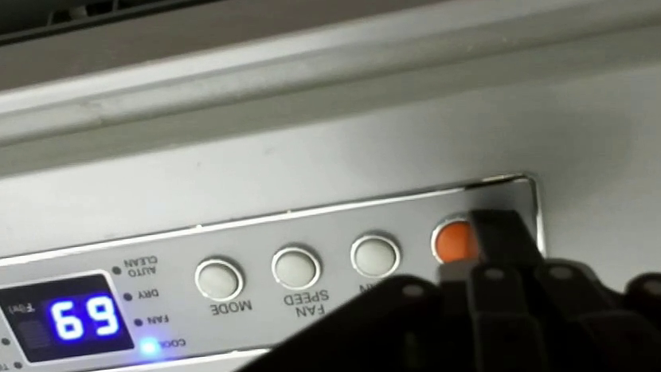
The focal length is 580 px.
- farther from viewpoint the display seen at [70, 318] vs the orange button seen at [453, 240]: The display
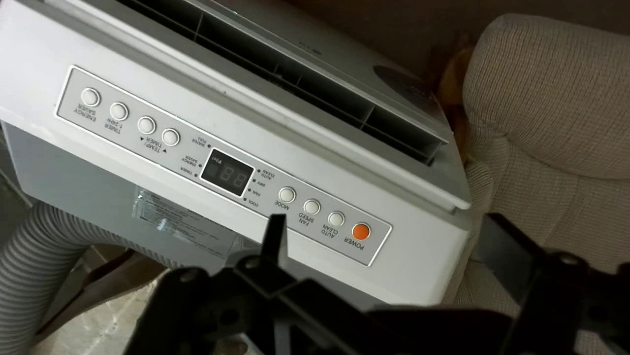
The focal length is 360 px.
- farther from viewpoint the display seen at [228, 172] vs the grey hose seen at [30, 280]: The grey hose
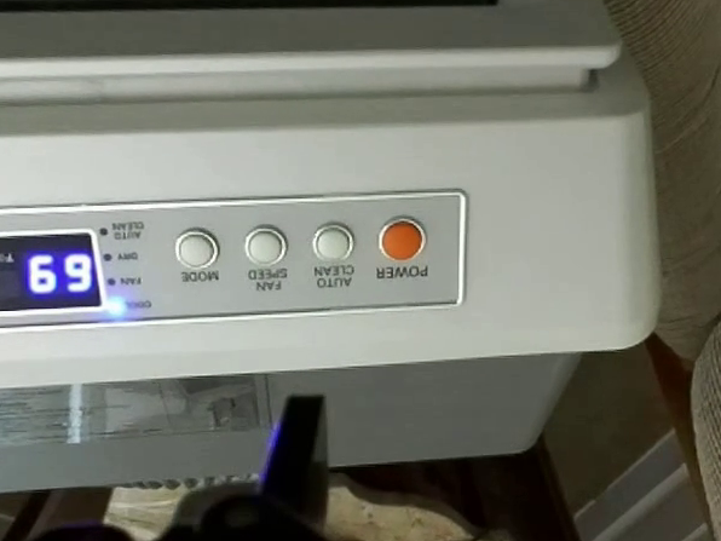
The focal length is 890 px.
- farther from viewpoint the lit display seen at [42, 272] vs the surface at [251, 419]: The surface at [251, 419]
